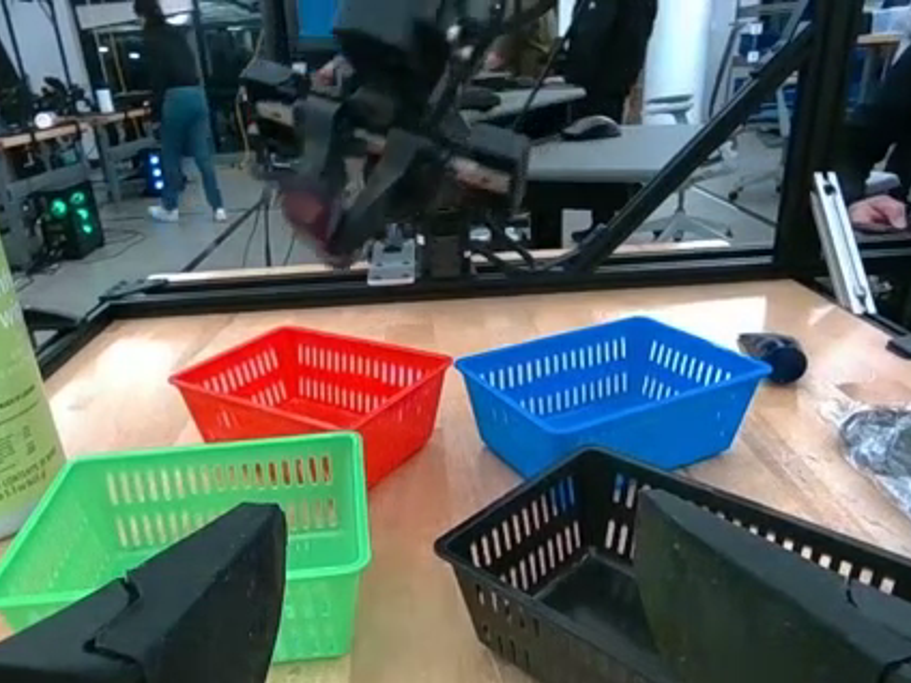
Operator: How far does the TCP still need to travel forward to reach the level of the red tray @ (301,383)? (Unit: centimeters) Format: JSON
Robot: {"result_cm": 42.1}
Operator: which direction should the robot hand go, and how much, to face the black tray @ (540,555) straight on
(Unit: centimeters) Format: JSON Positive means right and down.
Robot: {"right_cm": 6.2, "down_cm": 13.3}
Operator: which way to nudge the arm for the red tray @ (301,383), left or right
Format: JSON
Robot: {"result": "left"}
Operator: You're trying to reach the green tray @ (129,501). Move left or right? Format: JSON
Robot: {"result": "left"}
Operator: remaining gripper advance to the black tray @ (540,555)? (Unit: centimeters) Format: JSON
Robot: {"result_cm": 19.3}
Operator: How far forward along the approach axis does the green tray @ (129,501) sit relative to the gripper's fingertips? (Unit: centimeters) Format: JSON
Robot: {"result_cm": 23.7}
